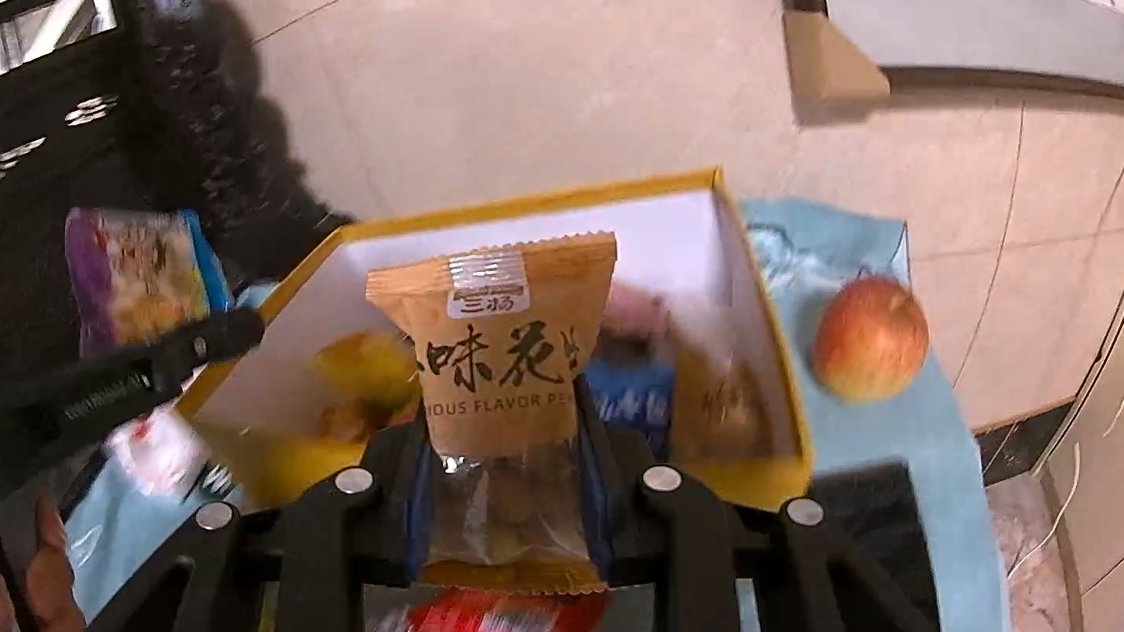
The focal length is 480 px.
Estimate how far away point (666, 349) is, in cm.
25.7
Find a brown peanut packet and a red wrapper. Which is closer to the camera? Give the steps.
Brown peanut packet: at (499, 323), depth ≈ 10.0 cm
Red wrapper: at (530, 630), depth ≈ 16.8 cm
Comparison: 10.0 < 16.8
Closer: brown peanut packet
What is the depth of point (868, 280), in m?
0.231
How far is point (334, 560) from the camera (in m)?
0.057
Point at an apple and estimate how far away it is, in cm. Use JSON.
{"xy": [873, 330], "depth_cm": 21.1}
